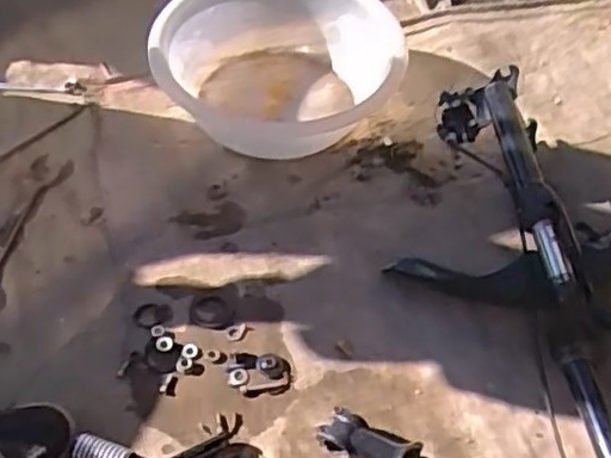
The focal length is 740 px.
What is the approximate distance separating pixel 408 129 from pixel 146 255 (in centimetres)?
40.5

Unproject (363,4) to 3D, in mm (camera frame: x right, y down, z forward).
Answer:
(80, -318, 1090)

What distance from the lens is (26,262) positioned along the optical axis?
87.4cm

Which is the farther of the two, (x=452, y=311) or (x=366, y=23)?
(x=366, y=23)

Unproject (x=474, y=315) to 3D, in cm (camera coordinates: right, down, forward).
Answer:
(18.6, 9.7, 83.5)

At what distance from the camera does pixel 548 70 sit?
3.692 feet

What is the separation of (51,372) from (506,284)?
20.10 inches

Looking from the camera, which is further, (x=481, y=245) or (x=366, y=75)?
(x=366, y=75)

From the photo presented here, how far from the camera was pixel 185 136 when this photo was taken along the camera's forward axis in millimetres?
1024

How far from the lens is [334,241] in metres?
0.924

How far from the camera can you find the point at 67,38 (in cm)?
114.9

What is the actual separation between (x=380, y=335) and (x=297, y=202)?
0.213 metres

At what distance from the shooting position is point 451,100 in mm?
951

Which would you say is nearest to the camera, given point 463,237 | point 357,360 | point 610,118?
point 357,360

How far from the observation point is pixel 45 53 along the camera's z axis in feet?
3.922

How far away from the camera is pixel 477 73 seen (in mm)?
1104

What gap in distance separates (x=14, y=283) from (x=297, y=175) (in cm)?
38.3

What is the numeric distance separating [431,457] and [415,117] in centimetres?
48.7

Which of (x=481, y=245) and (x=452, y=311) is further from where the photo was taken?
(x=481, y=245)

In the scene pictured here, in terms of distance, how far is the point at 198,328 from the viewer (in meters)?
0.839

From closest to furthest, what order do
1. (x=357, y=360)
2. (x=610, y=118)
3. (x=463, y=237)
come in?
(x=357, y=360) → (x=463, y=237) → (x=610, y=118)

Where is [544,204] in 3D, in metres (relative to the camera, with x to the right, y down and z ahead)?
(0.247, -0.024, 0.798)

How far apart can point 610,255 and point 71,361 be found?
597mm
